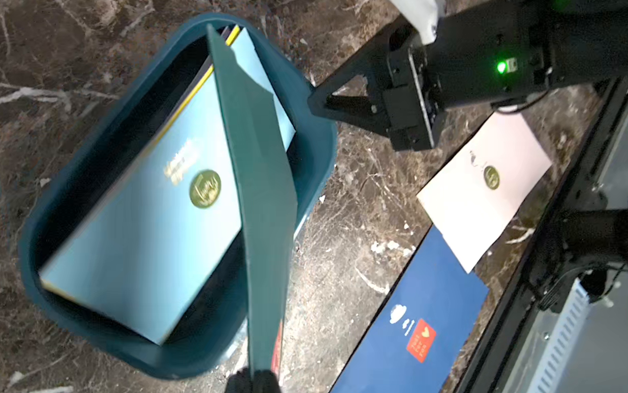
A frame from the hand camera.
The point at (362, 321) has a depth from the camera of 0.38 meters.
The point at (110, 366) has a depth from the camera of 0.25 meters.
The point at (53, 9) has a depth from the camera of 0.26 meters.
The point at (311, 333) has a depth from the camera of 0.35 meters.
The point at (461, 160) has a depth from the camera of 0.47 meters.
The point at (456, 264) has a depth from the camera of 0.45 meters.
